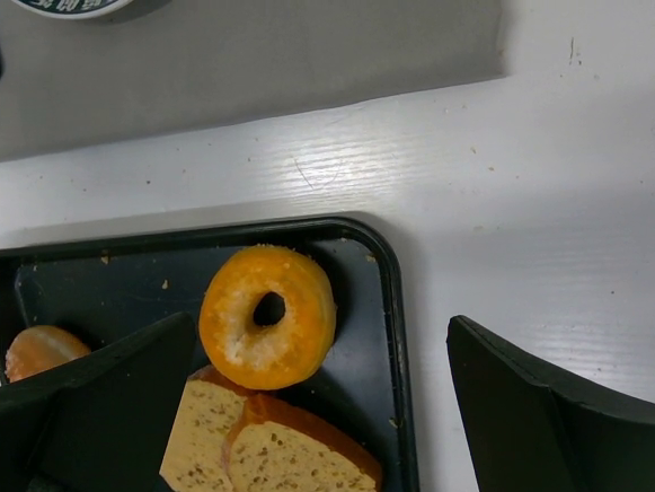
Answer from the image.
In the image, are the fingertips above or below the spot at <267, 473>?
above

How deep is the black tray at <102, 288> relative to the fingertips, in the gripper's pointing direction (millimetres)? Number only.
124

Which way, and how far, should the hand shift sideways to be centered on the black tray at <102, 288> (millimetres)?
176 left

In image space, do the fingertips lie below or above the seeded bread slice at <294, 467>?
above

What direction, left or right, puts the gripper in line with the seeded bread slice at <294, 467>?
left

